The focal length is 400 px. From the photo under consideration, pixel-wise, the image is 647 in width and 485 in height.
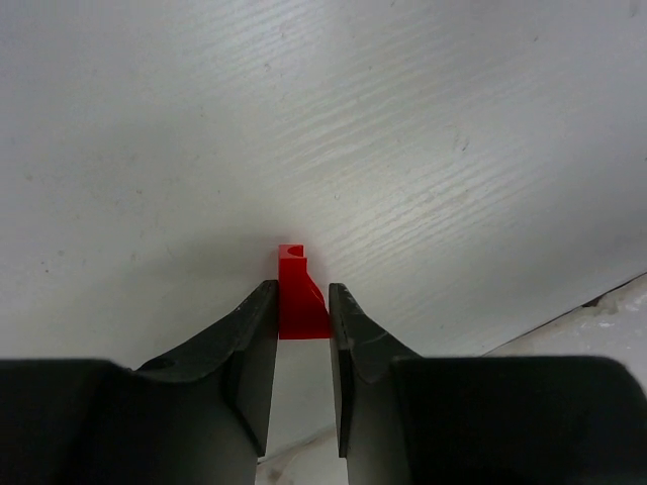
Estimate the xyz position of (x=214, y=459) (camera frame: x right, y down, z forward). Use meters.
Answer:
(-0.019, 0.036, 0.066)

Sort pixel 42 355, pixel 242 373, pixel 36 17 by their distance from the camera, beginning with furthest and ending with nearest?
pixel 42 355 → pixel 36 17 → pixel 242 373

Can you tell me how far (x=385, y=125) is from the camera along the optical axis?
0.151 meters

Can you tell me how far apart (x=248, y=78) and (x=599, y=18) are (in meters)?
0.138

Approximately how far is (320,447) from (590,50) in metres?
0.203

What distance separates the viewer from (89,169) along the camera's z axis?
139mm

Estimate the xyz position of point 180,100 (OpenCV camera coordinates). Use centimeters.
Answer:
(-5.1, -5.2, 13.8)

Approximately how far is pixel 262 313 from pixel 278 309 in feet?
0.115

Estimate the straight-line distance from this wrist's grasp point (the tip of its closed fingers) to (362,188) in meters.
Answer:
0.045

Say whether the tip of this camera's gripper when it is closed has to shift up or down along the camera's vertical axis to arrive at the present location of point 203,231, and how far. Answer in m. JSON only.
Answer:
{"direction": "up", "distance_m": 0.022}

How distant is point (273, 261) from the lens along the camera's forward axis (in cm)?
15.7

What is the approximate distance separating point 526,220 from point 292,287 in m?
0.105

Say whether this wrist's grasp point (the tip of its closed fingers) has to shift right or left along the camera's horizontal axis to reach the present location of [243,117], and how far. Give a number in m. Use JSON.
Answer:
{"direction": "left", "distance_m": 0.024}

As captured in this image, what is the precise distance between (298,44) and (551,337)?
170 millimetres

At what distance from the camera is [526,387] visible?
32mm

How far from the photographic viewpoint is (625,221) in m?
0.177

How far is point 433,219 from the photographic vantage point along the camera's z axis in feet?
0.535

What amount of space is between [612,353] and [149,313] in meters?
0.216

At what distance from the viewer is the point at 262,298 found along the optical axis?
12.4 centimetres

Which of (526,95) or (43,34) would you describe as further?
(526,95)

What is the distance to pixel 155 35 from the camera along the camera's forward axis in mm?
131

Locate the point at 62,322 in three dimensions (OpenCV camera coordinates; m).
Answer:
(-0.102, 0.029, 0.151)

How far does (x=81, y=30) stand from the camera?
0.128m

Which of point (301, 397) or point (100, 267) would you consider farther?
point (301, 397)

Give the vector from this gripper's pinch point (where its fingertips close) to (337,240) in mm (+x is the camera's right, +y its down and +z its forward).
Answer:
(10, -19, 9)

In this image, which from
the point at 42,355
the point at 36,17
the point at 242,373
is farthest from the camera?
the point at 42,355

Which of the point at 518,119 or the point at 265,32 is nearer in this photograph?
the point at 265,32
